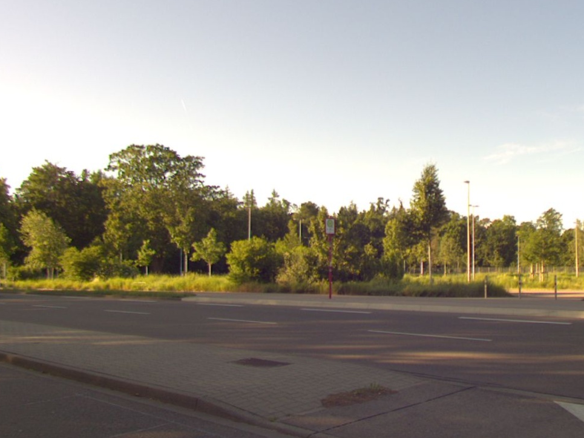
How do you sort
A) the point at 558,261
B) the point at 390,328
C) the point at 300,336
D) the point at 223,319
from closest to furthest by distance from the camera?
the point at 300,336, the point at 390,328, the point at 223,319, the point at 558,261

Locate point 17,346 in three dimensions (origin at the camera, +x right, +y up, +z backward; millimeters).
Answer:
(-4867, -2241, -11386)

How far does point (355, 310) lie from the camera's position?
63.7 ft

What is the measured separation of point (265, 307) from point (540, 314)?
9.90 m

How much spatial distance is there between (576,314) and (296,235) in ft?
160

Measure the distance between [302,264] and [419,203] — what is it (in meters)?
8.11

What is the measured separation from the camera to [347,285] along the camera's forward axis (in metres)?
32.7

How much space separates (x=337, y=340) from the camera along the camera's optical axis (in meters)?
11.7

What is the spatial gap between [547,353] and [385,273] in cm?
2201

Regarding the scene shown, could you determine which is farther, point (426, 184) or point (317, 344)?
point (426, 184)

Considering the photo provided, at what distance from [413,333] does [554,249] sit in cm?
3450

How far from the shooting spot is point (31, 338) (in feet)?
41.3

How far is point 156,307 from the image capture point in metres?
24.0

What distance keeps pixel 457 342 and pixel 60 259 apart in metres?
44.2

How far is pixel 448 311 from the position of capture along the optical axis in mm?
17199

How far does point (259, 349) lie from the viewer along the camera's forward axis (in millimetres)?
10854

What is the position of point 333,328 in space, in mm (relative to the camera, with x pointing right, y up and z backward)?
(958, -2439, -13640)

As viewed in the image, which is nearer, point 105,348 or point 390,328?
point 105,348

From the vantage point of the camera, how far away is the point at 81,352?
403 inches

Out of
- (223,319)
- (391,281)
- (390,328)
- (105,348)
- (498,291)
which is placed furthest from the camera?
(391,281)

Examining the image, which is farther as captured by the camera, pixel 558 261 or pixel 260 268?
pixel 558 261

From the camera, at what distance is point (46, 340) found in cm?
1221

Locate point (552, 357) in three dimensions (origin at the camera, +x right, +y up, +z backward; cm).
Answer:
(396, -204, -869)
